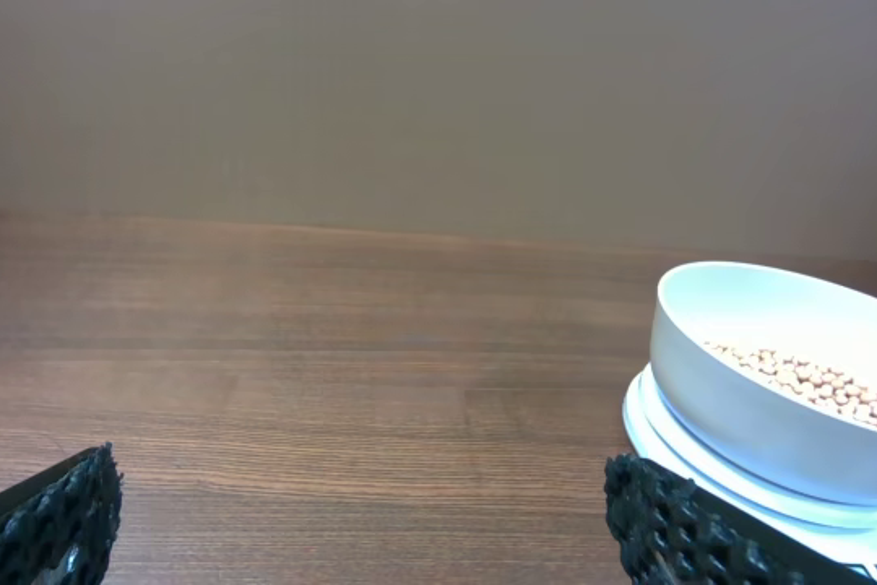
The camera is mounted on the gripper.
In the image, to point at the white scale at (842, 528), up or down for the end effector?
Down
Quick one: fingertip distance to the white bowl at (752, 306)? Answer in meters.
About 0.369 m
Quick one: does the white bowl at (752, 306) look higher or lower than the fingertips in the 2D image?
Higher
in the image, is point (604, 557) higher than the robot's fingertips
No
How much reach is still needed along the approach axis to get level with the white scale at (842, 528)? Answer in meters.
About 0.115 m
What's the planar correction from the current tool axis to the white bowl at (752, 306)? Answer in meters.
Right by 0.257 m, down by 0.093 m
